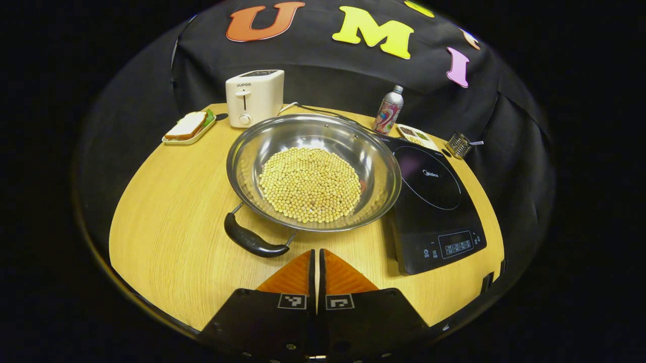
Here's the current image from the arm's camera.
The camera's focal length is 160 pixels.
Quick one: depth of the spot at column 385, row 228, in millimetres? 242 millimetres
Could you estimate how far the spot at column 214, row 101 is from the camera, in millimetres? 519 millimetres
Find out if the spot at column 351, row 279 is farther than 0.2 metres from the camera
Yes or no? no
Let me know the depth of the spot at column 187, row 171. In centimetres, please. 25.0 centimetres
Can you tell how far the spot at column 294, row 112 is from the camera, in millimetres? 484 millimetres
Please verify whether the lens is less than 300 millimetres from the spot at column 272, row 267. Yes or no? yes
